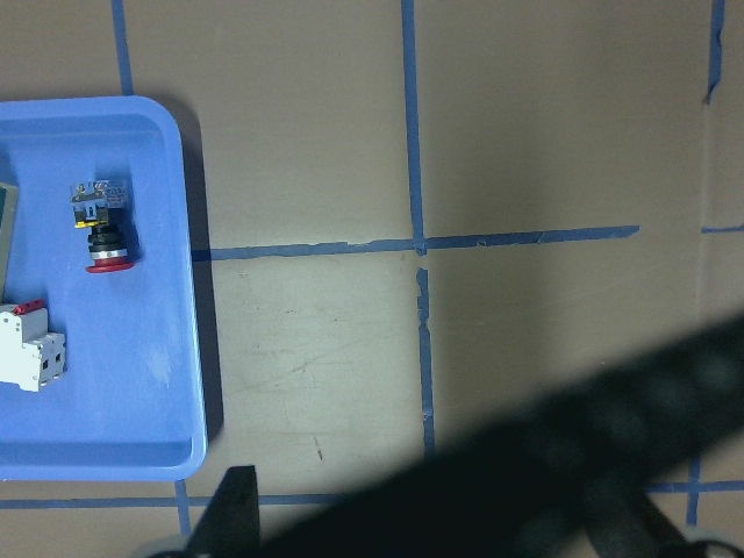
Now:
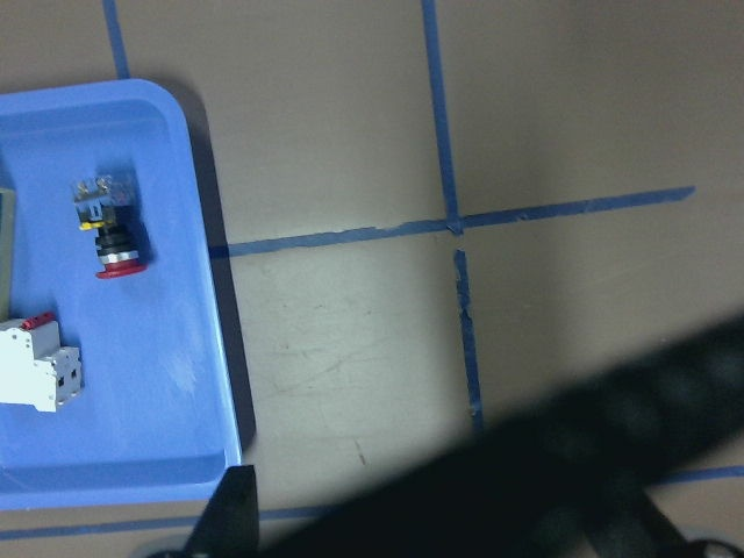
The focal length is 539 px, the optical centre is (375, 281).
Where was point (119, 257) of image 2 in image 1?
[108, 254]
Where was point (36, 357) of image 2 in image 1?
[25, 340]
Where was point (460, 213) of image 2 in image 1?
[425, 235]
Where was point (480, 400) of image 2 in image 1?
[432, 406]
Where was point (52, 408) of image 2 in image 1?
[35, 388]
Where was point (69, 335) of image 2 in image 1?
[56, 322]
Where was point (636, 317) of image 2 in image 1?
[577, 341]
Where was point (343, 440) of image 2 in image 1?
[304, 436]
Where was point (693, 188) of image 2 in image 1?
[637, 228]
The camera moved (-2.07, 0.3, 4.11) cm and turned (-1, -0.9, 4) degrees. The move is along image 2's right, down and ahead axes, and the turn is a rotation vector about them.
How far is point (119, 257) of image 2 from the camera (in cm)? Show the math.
Match in image 1: (108, 254)
Lens distortion: small
With the camera's turn undone = (108, 254) rotated by (1, 0.9, -4) degrees = (117, 263)
Shift in y = 263 - 257 = 6 px, too small to triangulate
Estimated depth: about 41.3 cm
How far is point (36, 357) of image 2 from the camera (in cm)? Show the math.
Match in image 1: (25, 340)
Lens distortion: small
With the camera's turn undone = (25, 340) rotated by (1, 0.9, -4) degrees = (42, 354)
Shift in x = 42 - 36 = 6 px, too small to triangulate
Estimated depth: about 43.0 cm
